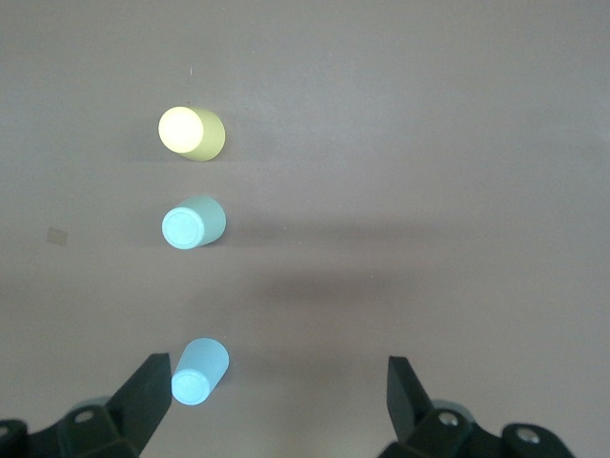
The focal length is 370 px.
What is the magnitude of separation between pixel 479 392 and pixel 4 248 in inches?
31.42

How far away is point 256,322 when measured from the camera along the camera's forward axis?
0.589 metres

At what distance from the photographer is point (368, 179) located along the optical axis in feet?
1.799

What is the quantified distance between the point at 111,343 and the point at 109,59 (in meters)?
0.437

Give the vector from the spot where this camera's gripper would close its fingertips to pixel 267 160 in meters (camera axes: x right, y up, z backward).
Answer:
(-0.048, 0.163, -0.382)

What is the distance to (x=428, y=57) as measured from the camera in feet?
1.700

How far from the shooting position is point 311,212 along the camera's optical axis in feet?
1.829

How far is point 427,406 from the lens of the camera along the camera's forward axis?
0.371ft

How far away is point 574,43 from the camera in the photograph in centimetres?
51.3

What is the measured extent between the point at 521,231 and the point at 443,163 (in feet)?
0.531

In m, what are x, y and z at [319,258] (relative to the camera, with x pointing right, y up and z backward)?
(0.019, -0.042, -0.569)

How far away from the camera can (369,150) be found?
0.541 metres

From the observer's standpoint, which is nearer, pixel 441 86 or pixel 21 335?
pixel 441 86

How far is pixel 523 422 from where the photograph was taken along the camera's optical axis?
61.6cm

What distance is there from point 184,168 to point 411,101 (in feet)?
1.135

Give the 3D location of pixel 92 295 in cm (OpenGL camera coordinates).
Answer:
(-34.2, -10.3, -58.3)

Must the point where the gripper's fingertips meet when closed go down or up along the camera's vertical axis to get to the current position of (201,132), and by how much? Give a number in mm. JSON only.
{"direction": "up", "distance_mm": 183}

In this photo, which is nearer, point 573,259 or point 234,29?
point 234,29

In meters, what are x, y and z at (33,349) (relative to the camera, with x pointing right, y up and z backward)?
(-0.450, -0.196, -0.600)

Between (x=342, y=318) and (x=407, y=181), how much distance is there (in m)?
0.234

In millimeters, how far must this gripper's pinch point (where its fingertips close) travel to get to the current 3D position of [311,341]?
446

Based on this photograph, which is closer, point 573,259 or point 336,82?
point 336,82

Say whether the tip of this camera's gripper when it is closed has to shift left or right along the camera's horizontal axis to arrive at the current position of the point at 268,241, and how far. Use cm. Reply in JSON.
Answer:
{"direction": "left", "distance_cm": 4.9}

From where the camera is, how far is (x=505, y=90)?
525 mm

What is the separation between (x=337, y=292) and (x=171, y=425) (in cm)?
36.8
